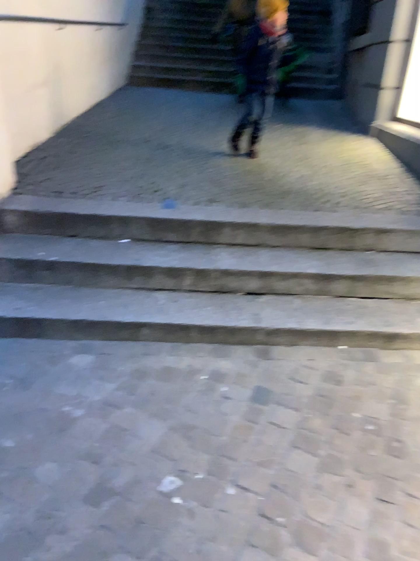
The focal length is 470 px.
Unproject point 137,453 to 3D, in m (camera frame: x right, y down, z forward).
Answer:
(-0.24, 0.59, 1.54)

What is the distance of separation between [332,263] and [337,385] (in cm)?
74

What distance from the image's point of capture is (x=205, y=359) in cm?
204

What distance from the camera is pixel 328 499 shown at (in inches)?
55.9

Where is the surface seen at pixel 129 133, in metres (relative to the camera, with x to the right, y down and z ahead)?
(-0.73, -1.28, 4.23)

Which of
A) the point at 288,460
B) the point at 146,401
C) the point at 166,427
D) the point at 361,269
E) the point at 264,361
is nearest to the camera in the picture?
the point at 288,460

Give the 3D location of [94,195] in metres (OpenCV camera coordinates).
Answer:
(-0.68, -0.47, 2.76)

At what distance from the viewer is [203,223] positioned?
255cm

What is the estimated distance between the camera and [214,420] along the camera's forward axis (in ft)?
5.59

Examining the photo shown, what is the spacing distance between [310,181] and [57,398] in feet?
7.47

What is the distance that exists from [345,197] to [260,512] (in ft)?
7.10

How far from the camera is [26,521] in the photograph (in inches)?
51.6

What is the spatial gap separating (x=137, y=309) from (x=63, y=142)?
219 centimetres

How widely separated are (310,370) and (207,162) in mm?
2082

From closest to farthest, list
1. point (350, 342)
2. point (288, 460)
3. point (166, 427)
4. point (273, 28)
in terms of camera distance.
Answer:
point (288, 460), point (166, 427), point (350, 342), point (273, 28)

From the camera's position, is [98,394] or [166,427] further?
[98,394]

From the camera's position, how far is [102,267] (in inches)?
91.5

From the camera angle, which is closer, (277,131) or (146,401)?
(146,401)

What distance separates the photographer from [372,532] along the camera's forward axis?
134 cm

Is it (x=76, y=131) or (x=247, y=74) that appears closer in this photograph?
(x=247, y=74)

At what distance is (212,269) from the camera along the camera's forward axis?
235 centimetres

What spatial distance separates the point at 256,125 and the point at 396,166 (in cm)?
117

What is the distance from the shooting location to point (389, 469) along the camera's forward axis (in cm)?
154
